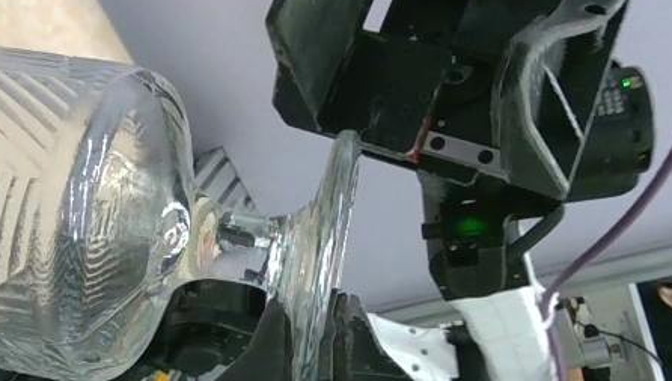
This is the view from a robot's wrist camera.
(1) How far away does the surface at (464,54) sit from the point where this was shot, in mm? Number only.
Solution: 279
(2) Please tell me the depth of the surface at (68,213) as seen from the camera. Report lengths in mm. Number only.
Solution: 108
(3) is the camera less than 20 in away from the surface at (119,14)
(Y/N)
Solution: N
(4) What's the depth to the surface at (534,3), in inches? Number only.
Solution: 10.8
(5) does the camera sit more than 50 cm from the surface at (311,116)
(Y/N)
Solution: N
